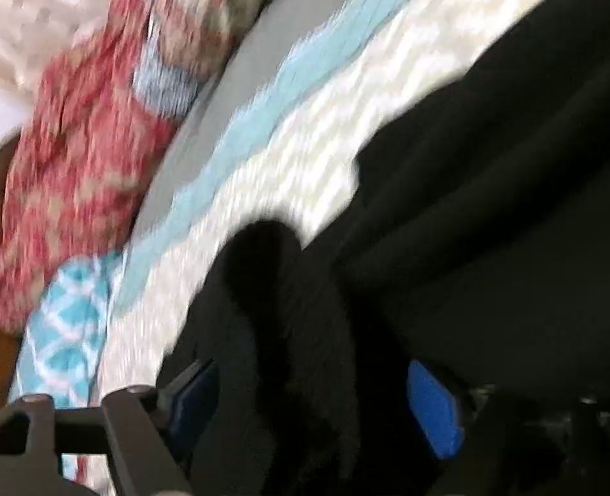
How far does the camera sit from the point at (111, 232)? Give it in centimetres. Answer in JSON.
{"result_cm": 83.3}
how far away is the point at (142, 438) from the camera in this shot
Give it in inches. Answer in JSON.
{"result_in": 2.9}
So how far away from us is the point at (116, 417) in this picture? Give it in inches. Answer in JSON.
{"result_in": 3.2}
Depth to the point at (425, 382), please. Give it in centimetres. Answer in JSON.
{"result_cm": 10.7}
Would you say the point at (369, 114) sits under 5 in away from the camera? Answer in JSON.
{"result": false}
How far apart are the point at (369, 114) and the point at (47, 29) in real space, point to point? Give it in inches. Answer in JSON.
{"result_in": 55.2}
